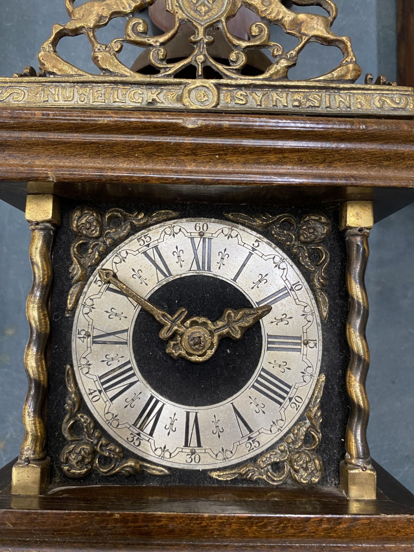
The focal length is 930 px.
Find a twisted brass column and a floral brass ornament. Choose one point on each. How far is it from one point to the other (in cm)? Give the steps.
Twisted brass column: pixel (36, 349), depth ≈ 41.6 cm
Floral brass ornament: pixel (288, 452), depth ≈ 42.5 cm
Offset in the image plane ≈ 12.4 cm
Depth offset = 42.5 - 41.6 = 0.9 cm
Total distance = √(offset in the image plane² + depth offset²) = √(12.4² + 0.9²) = 12.4 cm
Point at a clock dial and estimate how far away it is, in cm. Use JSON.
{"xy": [198, 300], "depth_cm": 43.3}
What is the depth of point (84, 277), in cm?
43.3
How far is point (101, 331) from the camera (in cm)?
42.9
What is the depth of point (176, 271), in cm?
43.4
